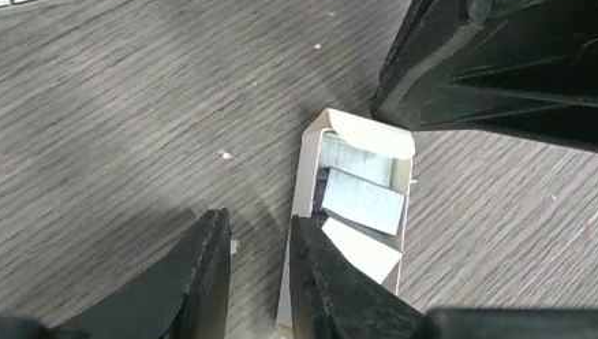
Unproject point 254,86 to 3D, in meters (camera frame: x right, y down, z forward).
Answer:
(-0.013, -0.023, 0.165)

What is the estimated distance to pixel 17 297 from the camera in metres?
0.132

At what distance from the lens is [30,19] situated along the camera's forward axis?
13.6cm

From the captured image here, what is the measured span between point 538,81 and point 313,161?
0.198 ft

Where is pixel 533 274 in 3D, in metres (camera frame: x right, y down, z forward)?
(0.083, 0.037, 0.215)

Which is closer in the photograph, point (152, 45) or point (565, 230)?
point (152, 45)

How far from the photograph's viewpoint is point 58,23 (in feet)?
0.457

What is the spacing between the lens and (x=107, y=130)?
0.473ft

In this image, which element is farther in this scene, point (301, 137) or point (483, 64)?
point (301, 137)

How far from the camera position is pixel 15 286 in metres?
0.132

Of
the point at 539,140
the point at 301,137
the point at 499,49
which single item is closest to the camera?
the point at 499,49

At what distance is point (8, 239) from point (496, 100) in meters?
0.120

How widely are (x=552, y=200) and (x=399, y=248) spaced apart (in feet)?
0.283

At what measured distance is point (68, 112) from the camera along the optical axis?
14.0 cm

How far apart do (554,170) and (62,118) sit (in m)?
0.175

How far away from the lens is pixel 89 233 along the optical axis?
0.141 m

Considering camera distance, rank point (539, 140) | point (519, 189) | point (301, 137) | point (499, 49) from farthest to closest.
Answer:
1. point (519, 189)
2. point (301, 137)
3. point (539, 140)
4. point (499, 49)

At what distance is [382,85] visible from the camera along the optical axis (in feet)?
0.516

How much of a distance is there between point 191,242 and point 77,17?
0.215 ft

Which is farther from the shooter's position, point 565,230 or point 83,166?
point 565,230

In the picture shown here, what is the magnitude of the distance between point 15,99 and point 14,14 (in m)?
0.020

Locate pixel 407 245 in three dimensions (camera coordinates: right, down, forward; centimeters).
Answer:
(3.4, 2.4, 18.9)

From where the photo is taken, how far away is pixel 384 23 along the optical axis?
0.619ft
